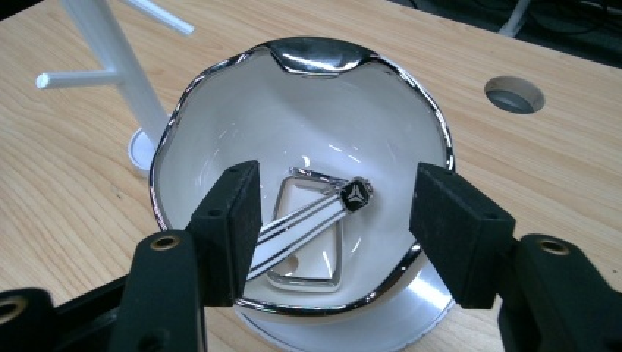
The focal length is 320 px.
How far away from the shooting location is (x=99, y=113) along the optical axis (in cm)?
29.0

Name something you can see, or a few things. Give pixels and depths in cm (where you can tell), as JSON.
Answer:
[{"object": "bowl", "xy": [308, 110], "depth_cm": 18.5}, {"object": "black emblem", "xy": [355, 194], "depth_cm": 17.6}, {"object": "silver square bangle", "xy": [308, 276]}]

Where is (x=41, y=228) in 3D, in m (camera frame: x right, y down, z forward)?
(-0.192, 0.037, 0.226)

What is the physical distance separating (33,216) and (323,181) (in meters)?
0.217

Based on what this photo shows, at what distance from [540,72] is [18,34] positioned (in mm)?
563

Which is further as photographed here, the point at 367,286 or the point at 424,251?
the point at 367,286

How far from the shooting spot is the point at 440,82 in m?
0.292

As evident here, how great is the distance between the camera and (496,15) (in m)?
1.393

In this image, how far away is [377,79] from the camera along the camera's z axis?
14.6 centimetres

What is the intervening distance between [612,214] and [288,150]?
8.72 inches

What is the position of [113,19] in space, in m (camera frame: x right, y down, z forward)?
(-0.105, -0.084, 0.170)

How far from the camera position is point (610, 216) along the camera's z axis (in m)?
0.213

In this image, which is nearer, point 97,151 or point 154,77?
point 97,151

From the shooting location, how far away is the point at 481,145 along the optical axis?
250 mm

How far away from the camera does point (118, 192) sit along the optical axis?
240mm

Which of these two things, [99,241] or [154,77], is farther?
[154,77]

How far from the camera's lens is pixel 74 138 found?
27.4 cm

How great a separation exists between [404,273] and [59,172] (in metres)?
0.277
